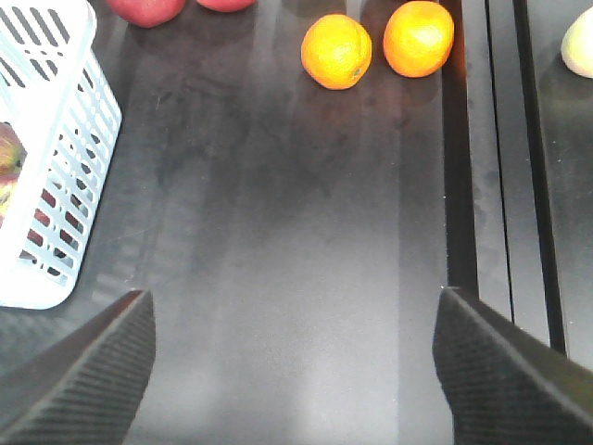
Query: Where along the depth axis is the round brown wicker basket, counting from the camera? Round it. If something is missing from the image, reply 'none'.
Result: none
